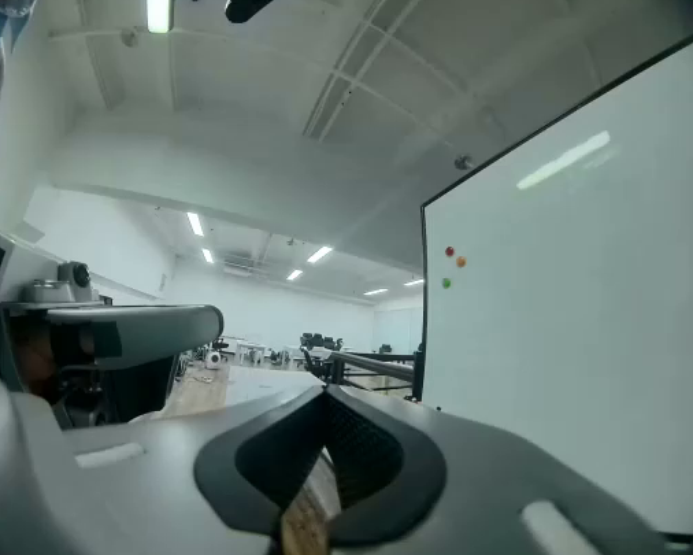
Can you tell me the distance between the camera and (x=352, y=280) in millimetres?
6001

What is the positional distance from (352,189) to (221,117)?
179.2 centimetres

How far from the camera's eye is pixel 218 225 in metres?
4.295

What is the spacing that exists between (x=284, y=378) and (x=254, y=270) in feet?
15.142

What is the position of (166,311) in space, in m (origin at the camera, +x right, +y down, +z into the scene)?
(-0.098, 0.018, 0.089)

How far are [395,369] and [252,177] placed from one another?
217.8 cm

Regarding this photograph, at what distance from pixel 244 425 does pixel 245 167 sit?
94.71 inches

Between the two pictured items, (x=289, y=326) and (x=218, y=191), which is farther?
(x=289, y=326)

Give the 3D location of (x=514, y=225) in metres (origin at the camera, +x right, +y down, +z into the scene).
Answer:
(0.438, -0.138, 0.454)

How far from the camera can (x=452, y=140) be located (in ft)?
7.033

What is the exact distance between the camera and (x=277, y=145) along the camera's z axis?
208.6 cm

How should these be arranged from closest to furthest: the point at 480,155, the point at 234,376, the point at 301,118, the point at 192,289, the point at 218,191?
the point at 234,376, the point at 218,191, the point at 301,118, the point at 480,155, the point at 192,289

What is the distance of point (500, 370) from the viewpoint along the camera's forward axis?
414mm

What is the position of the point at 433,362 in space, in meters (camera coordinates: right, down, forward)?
(0.283, 0.271, 0.612)

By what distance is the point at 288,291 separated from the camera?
5.813 metres

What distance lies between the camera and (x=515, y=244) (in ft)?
1.464

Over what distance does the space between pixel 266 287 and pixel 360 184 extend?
4253 mm

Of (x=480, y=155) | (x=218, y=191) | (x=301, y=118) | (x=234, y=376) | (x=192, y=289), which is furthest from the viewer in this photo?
(x=192, y=289)

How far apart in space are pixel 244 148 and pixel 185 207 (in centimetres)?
90.6

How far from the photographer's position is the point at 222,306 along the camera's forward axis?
16.956 feet

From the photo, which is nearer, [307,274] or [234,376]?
[234,376]

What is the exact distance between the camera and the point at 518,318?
0.409 meters

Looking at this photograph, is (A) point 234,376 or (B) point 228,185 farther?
(B) point 228,185
